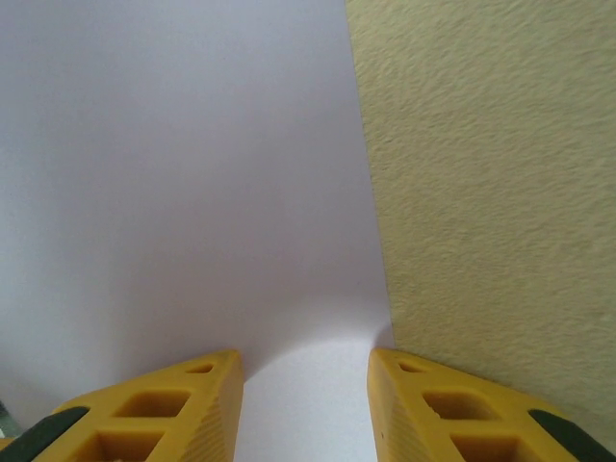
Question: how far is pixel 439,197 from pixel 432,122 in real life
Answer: 0.5 in.

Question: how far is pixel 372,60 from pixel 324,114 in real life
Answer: 0.5 in.

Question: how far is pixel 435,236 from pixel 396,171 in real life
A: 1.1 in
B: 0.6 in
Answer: B

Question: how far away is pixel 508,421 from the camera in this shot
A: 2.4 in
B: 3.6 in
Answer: A

